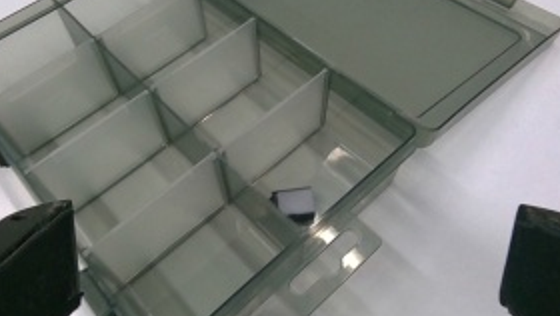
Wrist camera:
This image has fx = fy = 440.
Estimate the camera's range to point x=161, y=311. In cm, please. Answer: 17.8 cm
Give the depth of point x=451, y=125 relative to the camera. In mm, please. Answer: 225 mm
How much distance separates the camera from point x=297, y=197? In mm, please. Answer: 200 mm
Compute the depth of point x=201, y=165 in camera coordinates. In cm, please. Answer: 17.0 cm
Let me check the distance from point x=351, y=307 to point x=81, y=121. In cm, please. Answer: 17.1 cm
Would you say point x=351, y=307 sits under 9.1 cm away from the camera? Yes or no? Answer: no
